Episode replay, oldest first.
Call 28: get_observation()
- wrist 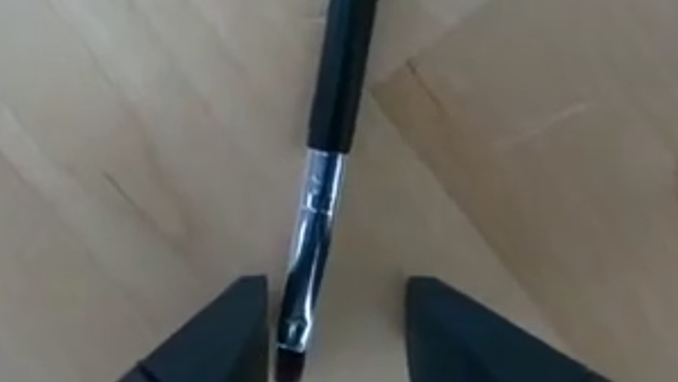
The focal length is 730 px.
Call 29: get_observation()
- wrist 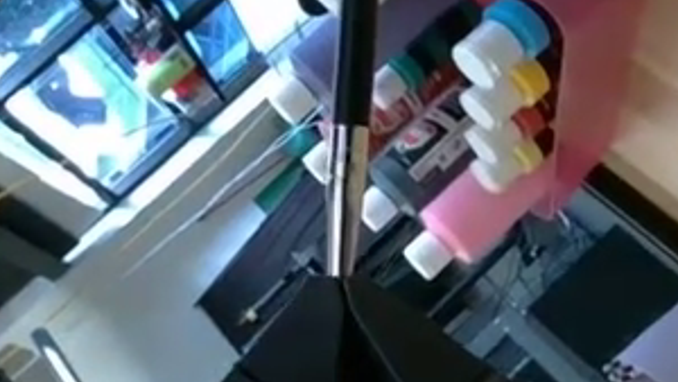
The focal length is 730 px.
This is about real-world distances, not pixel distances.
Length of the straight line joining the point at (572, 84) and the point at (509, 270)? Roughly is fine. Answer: About 338cm
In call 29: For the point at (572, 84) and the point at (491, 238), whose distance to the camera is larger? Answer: The point at (491, 238)
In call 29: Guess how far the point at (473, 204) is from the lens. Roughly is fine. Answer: About 50cm
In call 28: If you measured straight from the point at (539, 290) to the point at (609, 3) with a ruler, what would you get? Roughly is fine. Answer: About 4cm
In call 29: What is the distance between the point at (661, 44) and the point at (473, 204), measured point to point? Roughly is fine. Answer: About 15cm
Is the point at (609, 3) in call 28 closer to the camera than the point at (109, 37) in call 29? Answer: Yes
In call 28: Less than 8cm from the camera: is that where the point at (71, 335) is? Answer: No
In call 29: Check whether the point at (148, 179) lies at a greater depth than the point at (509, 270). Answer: Yes
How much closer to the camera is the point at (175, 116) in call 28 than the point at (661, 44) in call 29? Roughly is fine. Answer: 32cm
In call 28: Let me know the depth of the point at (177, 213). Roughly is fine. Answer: About 10cm
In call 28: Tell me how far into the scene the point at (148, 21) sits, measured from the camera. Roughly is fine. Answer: About 9cm
